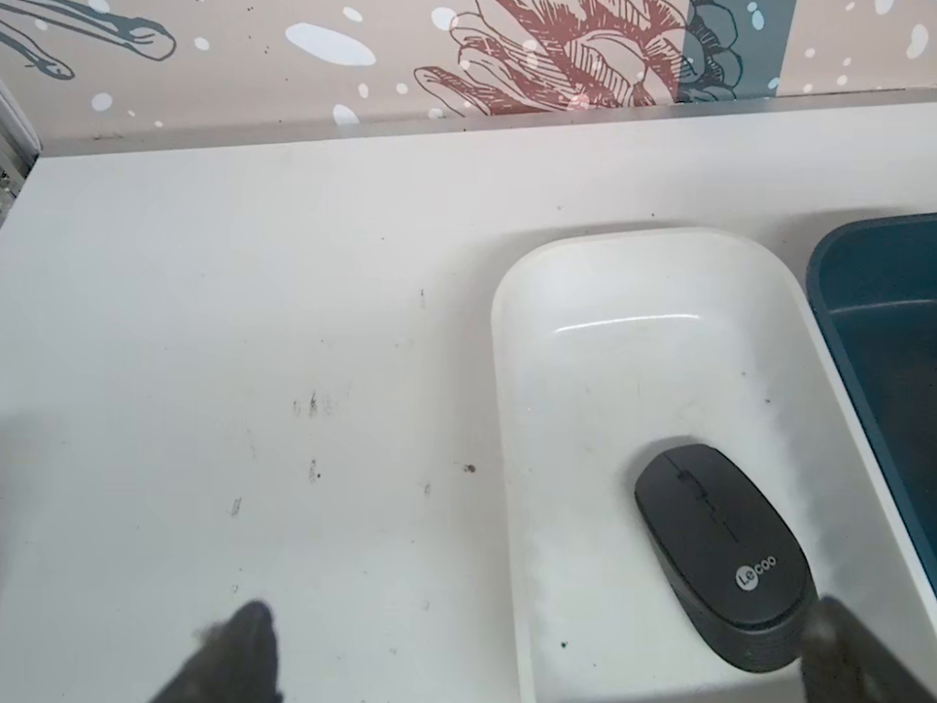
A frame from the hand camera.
**Question:** Which horizontal side of the black mouse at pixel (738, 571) does the robot's hand occupy in the photo?
**Answer:** Left

**Question:** Would a straight-line move of 700mm from the gripper's fingertips be enough to reach the white tray at pixel (660, 344)?
**Answer:** Yes

**Question:** As the frame is displayed, does the black mouse sit down or up from the white tray at pixel (660, 344)?
**Answer:** Down

